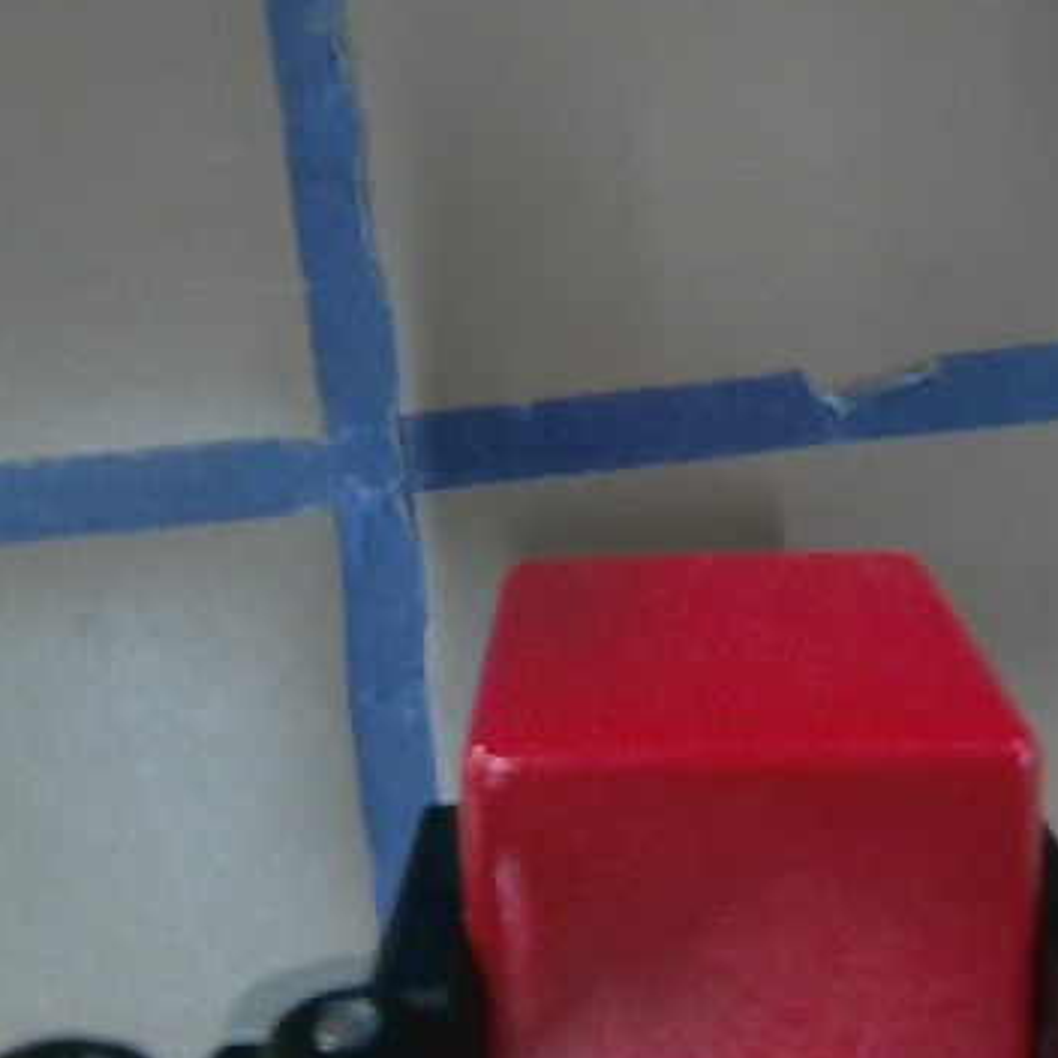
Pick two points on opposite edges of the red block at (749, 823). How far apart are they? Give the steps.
Real size ≈ 4.9 cm
Endpoints: (461, 823), (1038, 823)
Apparent size = 1038 − 461 = 577 px
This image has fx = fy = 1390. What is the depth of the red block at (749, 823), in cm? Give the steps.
Distance from the camera = focal length × real size ÷ apparent size = 1390 × 4.9 ÷ 577 = 11.8 cm
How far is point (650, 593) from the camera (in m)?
0.153
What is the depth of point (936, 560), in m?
0.177
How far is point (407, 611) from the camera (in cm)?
17.4
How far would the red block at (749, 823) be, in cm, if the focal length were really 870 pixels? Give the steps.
Distance from the camera = focal length × real size ÷ apparent size = 870 × 4.9 ÷ 577 = 7.4 cm
